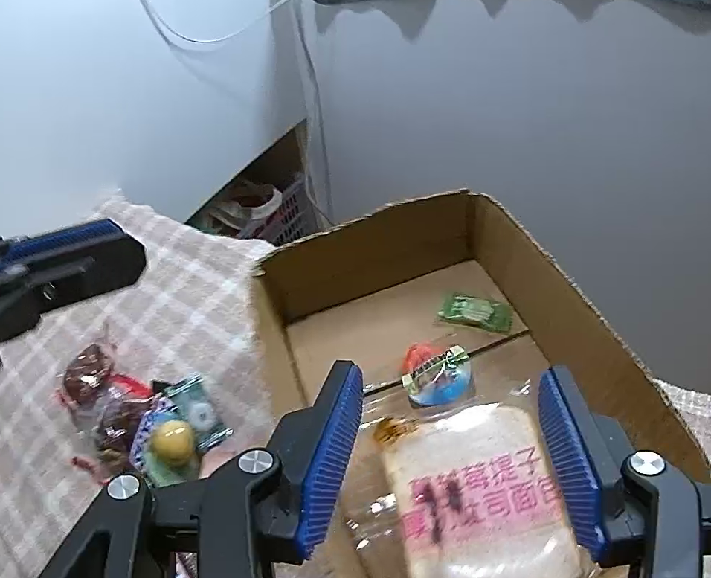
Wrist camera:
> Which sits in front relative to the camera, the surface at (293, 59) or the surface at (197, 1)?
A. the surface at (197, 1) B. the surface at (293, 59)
A
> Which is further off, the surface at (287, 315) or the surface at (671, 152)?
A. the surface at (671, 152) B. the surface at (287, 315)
A
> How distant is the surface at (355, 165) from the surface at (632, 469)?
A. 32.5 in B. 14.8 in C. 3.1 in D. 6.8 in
A
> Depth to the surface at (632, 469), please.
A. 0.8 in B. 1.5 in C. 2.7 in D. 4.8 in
C
